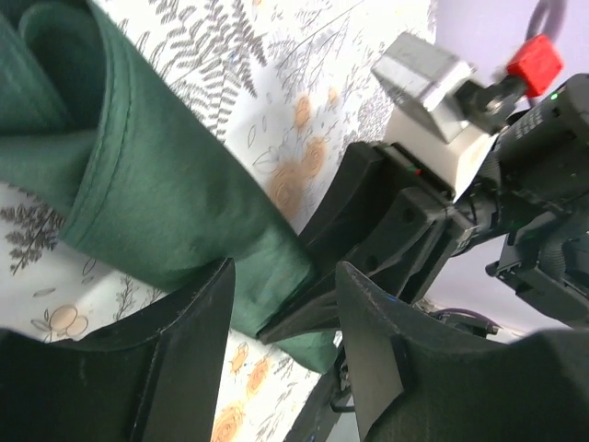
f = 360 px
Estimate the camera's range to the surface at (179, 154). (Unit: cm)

about 12.0 cm

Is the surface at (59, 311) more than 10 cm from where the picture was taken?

yep

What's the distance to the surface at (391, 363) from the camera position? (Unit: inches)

about 2.8 in

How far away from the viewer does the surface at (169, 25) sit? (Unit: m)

about 0.147 m

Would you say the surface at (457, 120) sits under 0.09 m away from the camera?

nope

